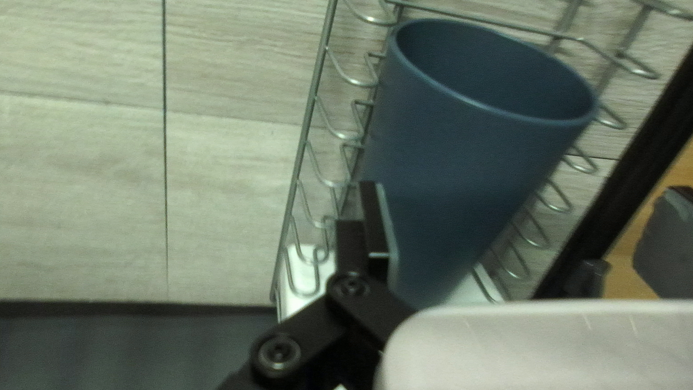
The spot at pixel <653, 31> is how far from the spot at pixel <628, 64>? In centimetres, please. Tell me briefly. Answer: From the spot at pixel <628, 64> to the spot at pixel <653, 31> it is 2.0 centimetres.
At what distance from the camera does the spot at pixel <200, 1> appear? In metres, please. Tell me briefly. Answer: From where the picture was taken, the spot at pixel <200, 1> is about 0.219 metres away.
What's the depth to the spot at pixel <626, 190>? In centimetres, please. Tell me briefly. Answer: Along the camera's viewing axis, the spot at pixel <626, 190> is 32.5 centimetres out.
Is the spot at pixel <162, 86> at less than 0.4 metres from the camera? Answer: yes
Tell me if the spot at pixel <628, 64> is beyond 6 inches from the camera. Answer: yes
